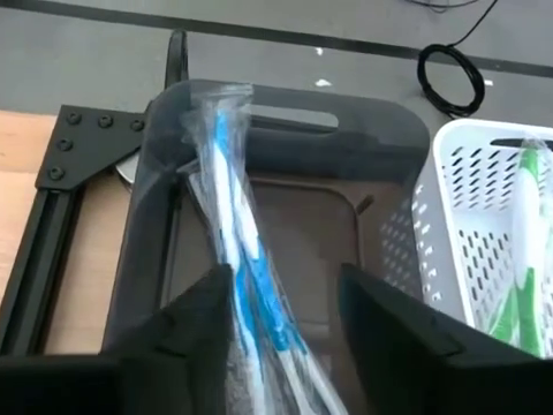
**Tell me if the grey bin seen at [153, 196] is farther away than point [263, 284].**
Yes

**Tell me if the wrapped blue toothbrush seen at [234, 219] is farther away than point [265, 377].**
Yes

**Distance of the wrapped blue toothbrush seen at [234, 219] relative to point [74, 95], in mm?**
Looks like 1348 mm.

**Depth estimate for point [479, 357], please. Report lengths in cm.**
Looks like 5.9 cm.

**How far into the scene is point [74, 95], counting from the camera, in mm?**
Roughly 1261 mm from the viewpoint.

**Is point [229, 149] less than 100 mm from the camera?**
No

